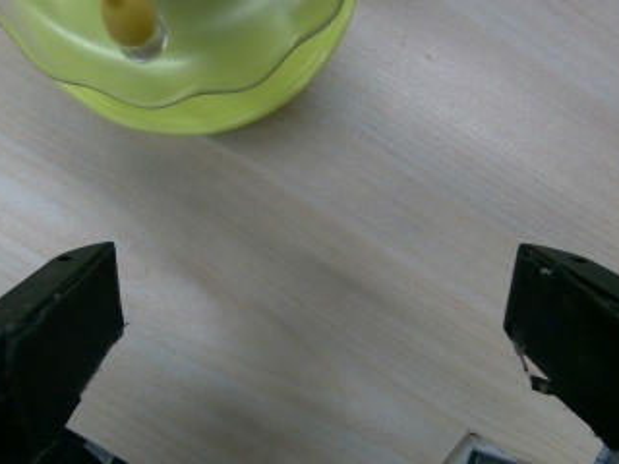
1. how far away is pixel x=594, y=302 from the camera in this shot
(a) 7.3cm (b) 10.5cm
a
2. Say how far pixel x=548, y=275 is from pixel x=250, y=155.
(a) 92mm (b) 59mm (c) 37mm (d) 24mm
a
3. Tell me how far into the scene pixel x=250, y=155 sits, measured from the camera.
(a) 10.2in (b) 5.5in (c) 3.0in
b
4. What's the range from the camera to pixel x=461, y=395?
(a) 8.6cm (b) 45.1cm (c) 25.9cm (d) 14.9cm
d
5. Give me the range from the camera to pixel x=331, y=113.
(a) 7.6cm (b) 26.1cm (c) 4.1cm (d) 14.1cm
d
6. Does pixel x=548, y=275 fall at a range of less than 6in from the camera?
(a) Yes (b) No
a
